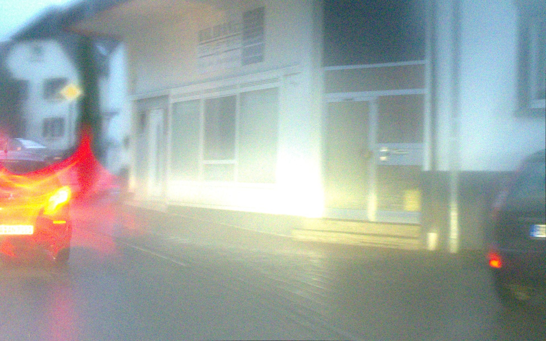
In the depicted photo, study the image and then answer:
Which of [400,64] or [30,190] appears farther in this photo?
[400,64]

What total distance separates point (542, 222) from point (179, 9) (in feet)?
40.9

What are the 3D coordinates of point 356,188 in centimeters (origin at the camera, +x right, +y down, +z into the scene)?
(139, 34, 1585)

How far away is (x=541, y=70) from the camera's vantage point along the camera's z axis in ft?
41.6

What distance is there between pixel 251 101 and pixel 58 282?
23.2 feet

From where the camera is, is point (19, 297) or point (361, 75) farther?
point (361, 75)

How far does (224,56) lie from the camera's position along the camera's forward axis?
19.5m

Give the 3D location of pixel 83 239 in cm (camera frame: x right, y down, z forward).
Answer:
(-231, 89, 1198)

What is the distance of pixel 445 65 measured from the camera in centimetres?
1328

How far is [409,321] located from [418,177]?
20.6ft

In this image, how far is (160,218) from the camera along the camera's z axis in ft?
65.1

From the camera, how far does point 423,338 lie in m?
7.95

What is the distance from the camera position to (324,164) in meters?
15.8

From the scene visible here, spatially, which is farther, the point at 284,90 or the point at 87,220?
the point at 284,90

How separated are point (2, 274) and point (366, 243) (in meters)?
5.36

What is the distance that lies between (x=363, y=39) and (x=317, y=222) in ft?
9.81

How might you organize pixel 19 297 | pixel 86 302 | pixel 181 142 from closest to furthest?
pixel 86 302, pixel 19 297, pixel 181 142

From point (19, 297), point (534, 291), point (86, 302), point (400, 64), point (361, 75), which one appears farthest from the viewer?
point (361, 75)

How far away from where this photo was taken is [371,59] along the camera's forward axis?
50.2ft

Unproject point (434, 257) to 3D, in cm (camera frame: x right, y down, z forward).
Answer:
(220, 120, 1306)

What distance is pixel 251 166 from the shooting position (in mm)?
18075

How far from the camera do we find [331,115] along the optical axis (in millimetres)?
15787

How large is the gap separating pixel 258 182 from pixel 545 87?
640 cm
